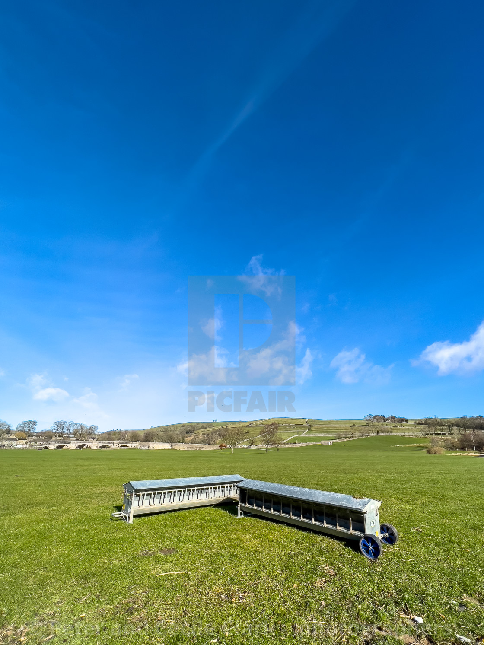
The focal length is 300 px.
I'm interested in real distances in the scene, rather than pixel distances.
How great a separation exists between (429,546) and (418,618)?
4.81m

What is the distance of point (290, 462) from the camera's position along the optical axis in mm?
48656

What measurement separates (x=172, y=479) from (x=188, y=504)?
1.43m

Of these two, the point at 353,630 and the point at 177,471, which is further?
the point at 177,471

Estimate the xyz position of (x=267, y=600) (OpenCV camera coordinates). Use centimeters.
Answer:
(63, 677, 720)

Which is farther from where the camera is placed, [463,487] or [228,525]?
[463,487]

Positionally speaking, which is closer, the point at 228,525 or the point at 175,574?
the point at 175,574

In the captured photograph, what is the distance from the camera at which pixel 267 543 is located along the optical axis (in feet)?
35.8

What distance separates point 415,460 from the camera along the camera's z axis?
159 ft

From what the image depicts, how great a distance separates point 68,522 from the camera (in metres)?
13.2

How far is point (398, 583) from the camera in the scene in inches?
311

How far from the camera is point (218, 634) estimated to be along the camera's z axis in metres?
6.05

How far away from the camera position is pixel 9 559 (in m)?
9.63

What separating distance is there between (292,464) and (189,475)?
68.1 feet

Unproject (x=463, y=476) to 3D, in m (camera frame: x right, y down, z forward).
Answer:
(20.39, 14.20, 27.25)

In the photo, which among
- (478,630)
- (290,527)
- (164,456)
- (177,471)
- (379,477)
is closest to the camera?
(478,630)

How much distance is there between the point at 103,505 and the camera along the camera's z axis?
16.3 metres

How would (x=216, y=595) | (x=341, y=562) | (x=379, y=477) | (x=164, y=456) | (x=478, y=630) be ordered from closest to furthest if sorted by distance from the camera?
1. (x=478, y=630)
2. (x=216, y=595)
3. (x=341, y=562)
4. (x=379, y=477)
5. (x=164, y=456)

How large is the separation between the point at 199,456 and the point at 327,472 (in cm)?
4174

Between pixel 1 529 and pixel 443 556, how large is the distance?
16.9 metres

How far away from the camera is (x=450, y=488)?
20.8m

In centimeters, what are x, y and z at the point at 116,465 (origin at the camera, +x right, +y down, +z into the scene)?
(-1729, 1963, 4062)

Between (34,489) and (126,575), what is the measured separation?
1727 centimetres
